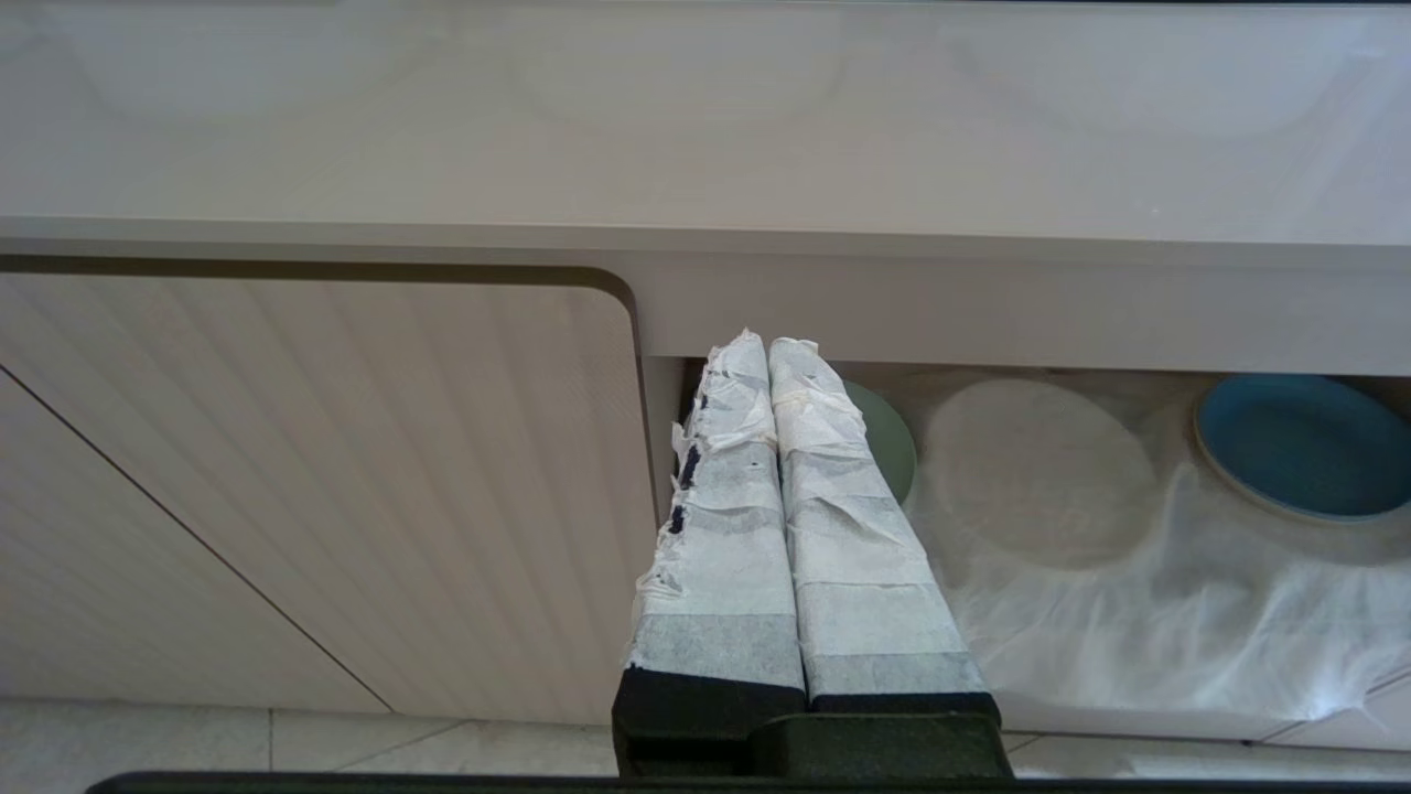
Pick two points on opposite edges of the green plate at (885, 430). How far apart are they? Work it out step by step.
True size: about 11.3 cm
Endpoints: (868, 390), (910, 488)
Size in the image = sqrt((910 - 868)^2 + (488 - 390)^2) = 107 px
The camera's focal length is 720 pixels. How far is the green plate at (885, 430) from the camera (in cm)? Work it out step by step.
Distance = focal length * true size / size in the image = 720 * 11.3 / 107 = 76.0 cm
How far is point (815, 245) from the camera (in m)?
0.332
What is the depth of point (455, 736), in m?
1.010
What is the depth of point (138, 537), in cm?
59.1
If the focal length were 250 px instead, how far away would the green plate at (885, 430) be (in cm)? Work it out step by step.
Distance = focal length * true size / size in the image = 250 * 11.3 / 107 = 26.4 cm
